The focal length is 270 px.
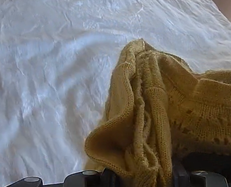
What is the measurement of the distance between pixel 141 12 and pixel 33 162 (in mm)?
579

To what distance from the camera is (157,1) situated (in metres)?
0.899

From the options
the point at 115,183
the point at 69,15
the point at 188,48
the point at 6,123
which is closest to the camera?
the point at 115,183

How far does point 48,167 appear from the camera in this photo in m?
0.345

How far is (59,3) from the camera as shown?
0.598m

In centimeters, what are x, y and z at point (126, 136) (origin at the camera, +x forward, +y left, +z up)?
(11.0, -0.5, -1.8)

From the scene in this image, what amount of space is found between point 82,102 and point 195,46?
47.4 cm

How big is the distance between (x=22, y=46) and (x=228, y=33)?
0.822 m

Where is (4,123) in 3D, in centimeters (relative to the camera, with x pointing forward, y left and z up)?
(35.7, 16.2, -4.3)

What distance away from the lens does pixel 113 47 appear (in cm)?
58.3

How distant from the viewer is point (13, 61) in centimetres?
43.2

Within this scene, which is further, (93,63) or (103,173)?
(93,63)

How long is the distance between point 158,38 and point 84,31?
9.30 inches

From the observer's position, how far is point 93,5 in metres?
0.671

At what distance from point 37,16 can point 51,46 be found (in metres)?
0.096

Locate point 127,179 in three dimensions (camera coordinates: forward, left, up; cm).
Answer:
(10.2, -0.4, -3.5)

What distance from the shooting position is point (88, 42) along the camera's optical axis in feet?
1.814

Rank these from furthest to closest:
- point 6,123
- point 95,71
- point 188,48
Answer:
point 188,48 > point 95,71 > point 6,123

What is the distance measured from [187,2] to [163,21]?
0.320m

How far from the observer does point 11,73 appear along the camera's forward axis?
416 mm

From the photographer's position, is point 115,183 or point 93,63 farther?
point 93,63

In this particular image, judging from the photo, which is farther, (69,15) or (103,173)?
(69,15)

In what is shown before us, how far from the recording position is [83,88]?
0.472m
